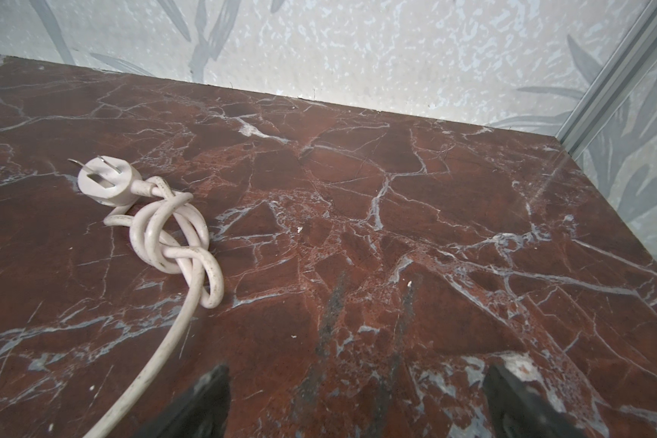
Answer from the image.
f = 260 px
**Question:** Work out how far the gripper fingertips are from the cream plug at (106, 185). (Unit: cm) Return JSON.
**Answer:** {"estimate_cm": 23.5}

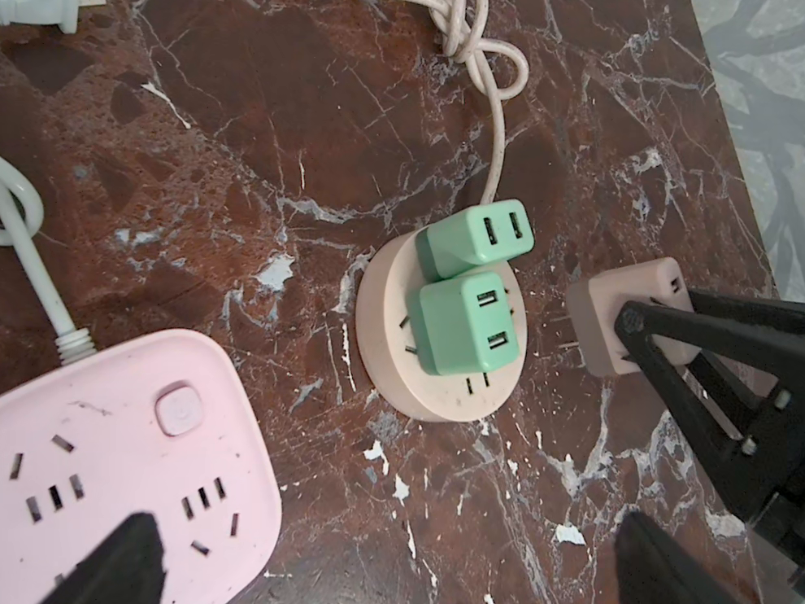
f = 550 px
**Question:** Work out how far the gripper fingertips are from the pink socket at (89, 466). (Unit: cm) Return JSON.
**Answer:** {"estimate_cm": 14.2}

